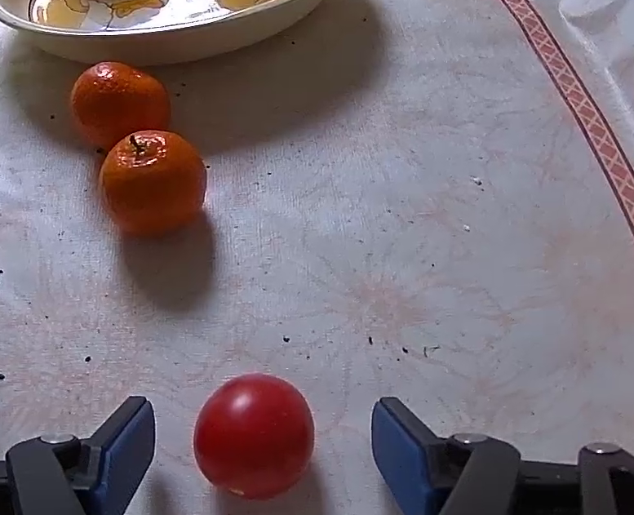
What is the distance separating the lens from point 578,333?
195mm

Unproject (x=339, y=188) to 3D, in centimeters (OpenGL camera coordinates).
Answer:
(0.9, 2.6, -22.8)

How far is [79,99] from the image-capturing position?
0.216m

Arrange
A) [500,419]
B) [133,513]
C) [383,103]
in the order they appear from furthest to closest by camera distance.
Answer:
1. [383,103]
2. [500,419]
3. [133,513]

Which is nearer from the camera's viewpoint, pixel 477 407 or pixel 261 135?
pixel 477 407

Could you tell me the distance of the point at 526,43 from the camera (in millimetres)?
293

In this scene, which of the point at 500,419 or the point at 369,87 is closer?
the point at 500,419

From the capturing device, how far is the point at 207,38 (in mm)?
238

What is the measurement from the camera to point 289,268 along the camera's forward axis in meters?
0.206

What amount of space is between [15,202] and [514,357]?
0.192m

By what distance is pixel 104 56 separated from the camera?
0.789 feet

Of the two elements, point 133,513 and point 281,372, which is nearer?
point 133,513

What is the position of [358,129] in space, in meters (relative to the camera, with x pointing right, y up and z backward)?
(0.018, 0.053, -0.247)

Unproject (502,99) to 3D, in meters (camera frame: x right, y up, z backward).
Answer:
(0.086, 0.072, -0.264)

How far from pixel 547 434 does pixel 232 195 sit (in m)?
0.138

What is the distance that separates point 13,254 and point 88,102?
0.210 ft

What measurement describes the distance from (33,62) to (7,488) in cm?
25.2

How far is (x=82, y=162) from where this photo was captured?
0.232 meters

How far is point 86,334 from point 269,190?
8.5 centimetres

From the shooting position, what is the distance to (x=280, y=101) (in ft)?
0.837

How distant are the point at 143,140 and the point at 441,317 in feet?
0.376

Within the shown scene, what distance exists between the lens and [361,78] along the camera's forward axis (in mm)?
267

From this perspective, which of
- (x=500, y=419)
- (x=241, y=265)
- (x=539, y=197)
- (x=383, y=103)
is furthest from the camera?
(x=383, y=103)
